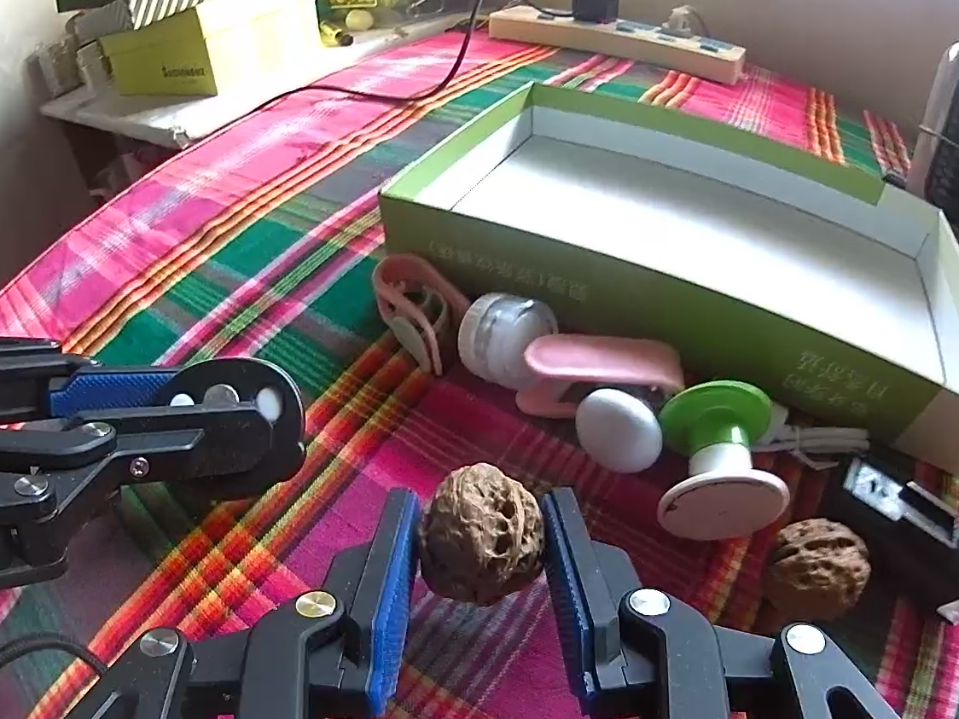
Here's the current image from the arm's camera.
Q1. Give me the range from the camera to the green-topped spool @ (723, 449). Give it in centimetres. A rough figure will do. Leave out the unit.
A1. 12

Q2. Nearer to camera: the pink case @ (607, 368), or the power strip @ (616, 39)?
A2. pink case

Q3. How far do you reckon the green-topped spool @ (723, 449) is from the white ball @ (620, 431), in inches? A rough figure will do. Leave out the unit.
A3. 1

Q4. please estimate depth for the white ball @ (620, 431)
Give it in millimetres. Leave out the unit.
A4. 132

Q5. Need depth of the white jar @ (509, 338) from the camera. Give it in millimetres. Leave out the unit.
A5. 150

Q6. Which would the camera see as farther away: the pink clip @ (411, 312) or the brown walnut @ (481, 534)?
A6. pink clip

